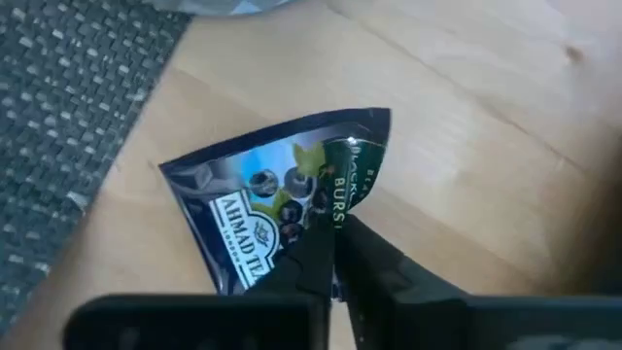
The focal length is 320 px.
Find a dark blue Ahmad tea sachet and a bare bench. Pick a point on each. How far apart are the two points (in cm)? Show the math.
Dark blue Ahmad tea sachet: at (267, 194), depth ≈ 10.4 cm
Bare bench: at (466, 146), depth ≈ 11.2 cm
Offset in the image plane ≈ 7.2 cm
Depth offset = 11.2 − 10.4 = 0.8 cm
Distance = √(offset in the image plane² + depth offset²) = √(7.2² + 0.8²) = 7.2 cm
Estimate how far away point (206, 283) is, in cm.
10.7
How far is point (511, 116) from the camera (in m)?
0.11
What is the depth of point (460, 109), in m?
0.11
